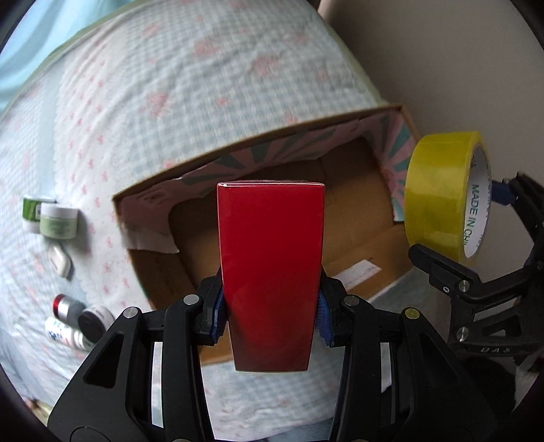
<question>Can you estimate how wide the glossy red box located at <270, 265> actually is? Round it. Write numbers in words.</question>
<answer>four centimetres</answer>
<question>Camera-to-open cardboard box located at <360, 234> range? Round it. Write numbers in words.</question>
<answer>twenty-seven centimetres</answer>
<question>how far away is the glossy red box located at <270, 265> from the camera in this shot
Round it. Write numbers in words.</question>
<answer>eight centimetres</answer>
